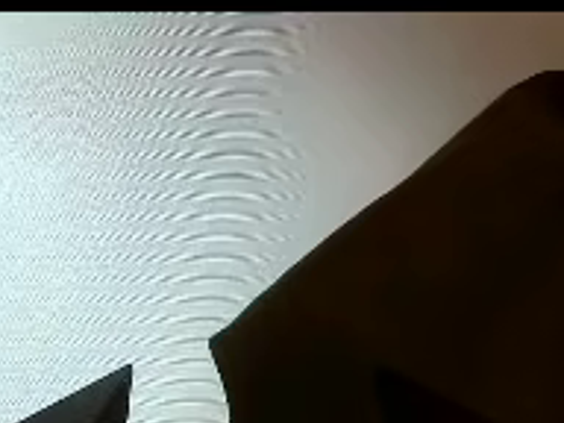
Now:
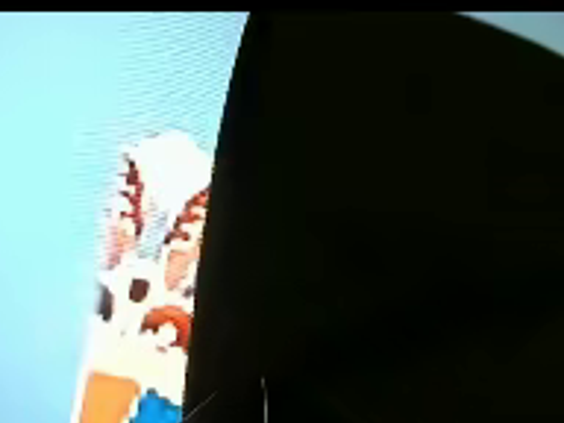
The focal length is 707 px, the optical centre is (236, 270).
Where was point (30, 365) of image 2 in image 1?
out of view
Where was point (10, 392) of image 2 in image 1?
out of view
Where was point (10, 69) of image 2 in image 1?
out of view
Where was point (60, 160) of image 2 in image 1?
out of view
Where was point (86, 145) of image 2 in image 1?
out of view
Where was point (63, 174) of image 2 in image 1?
out of view
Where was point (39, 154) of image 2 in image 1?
out of view
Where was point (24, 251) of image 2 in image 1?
out of view
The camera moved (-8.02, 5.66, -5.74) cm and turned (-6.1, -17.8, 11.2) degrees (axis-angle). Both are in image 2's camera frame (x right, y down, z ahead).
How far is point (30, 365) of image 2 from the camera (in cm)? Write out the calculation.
Same point in image 1: out of view, so can't triangulate
Depth by eye ≈ 22.0 cm
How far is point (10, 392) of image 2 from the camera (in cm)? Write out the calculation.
Same point in image 1: out of view, so can't triangulate
Depth by eye ≈ 22.0 cm
